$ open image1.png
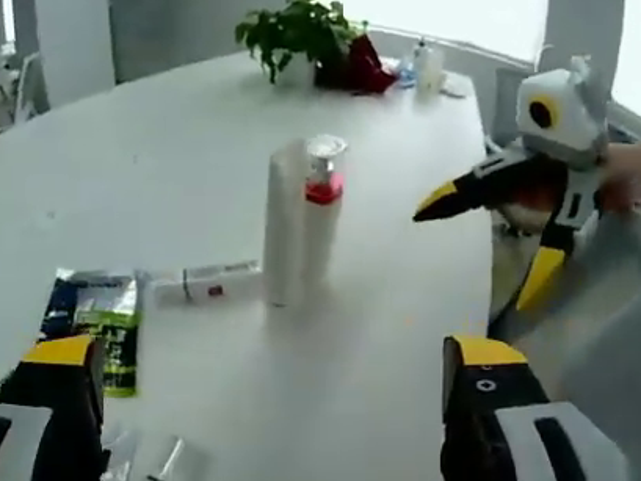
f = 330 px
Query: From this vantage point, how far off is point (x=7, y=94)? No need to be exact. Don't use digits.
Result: one thousand seven hundred thirty-eight millimetres
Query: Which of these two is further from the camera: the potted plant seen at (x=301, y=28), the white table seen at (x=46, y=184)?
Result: the potted plant
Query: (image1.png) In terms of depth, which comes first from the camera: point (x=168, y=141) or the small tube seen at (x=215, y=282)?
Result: the small tube seen at (x=215, y=282)
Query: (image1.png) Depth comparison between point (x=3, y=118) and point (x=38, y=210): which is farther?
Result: point (x=3, y=118)
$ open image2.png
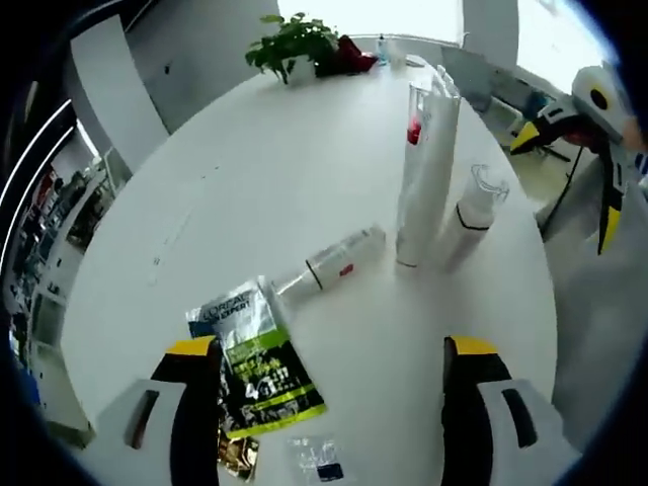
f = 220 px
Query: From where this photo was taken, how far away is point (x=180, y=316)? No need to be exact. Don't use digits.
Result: two hundred twenty-one millimetres
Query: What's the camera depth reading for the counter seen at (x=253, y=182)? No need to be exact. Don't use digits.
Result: three hundred thirty-eight millimetres
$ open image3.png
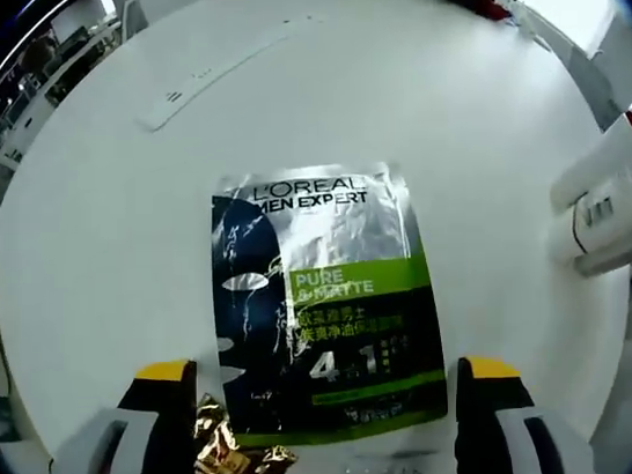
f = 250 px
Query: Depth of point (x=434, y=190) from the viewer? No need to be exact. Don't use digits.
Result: one hundred forty-four millimetres
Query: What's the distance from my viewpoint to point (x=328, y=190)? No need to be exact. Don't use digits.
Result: one hundred forty-three millimetres
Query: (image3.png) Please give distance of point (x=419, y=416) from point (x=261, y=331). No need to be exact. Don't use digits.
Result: ninety-nine millimetres
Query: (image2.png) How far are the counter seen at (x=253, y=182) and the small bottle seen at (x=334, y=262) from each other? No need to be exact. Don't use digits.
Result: two hundred twenty-four millimetres
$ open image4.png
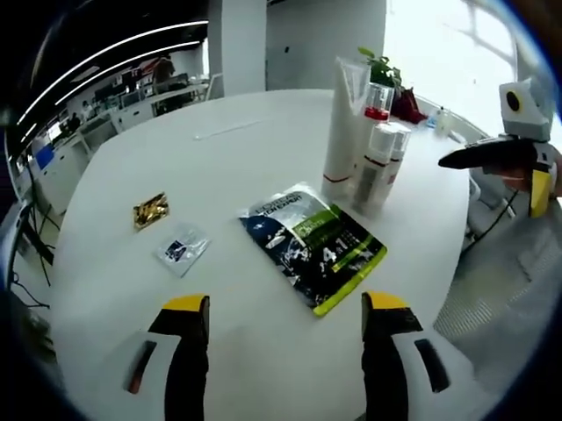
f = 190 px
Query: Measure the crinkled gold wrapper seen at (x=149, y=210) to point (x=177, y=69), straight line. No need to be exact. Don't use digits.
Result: five thousand eighty-four millimetres
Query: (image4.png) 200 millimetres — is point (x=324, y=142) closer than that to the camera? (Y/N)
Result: N
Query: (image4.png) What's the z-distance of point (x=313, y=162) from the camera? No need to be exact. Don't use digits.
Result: three hundred thirty-seven millimetres
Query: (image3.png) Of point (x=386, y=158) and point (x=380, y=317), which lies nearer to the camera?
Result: point (x=380, y=317)
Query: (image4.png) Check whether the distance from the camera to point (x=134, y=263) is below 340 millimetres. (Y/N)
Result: Y
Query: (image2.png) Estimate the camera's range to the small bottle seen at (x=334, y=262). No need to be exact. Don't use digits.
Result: two hundred three millimetres
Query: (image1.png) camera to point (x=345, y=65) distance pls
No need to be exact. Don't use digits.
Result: nine hundred eighty-nine millimetres
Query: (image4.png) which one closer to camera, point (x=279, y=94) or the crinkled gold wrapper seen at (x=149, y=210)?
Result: the crinkled gold wrapper seen at (x=149, y=210)
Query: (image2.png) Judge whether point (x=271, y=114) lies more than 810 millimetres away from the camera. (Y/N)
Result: N
